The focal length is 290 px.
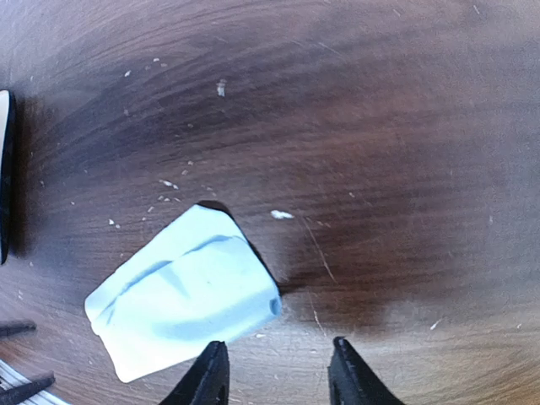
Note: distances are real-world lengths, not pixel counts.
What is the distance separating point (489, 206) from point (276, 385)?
14.4cm

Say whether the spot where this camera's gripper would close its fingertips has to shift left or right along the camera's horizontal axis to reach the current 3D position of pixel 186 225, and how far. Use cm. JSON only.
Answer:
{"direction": "left", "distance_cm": 4.6}

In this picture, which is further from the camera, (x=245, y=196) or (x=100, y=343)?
(x=100, y=343)

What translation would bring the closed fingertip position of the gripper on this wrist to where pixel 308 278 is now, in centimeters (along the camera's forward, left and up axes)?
(3.7, -1.4, 1.8)

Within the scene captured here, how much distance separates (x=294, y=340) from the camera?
132mm

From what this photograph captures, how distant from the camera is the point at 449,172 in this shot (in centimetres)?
11.2

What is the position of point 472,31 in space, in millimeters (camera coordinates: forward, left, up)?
(103, -101, 86)

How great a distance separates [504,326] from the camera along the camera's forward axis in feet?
0.35

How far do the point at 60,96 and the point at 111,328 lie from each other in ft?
0.56

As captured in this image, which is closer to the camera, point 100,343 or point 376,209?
point 376,209

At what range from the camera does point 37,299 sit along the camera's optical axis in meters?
0.18

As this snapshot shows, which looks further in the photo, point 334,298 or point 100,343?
point 100,343

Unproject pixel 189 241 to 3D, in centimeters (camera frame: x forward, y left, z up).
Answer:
(14.0, 4.3, -2.1)

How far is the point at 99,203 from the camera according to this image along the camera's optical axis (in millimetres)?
155

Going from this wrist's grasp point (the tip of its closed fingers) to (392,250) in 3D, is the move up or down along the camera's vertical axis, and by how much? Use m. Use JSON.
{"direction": "up", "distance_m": 0.032}

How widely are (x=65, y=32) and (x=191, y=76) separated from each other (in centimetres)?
14.7

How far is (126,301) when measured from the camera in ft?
0.51

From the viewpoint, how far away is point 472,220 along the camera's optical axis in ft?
0.36

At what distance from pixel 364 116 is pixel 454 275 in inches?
3.37

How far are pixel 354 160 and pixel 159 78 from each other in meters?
0.11

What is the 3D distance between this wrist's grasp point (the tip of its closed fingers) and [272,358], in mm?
52

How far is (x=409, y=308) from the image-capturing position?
0.391ft

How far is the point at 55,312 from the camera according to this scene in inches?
6.95

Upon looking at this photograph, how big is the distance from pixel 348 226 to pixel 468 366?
0.353 feet

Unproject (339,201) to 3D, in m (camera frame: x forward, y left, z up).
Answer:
(0.124, -0.029, 0.000)
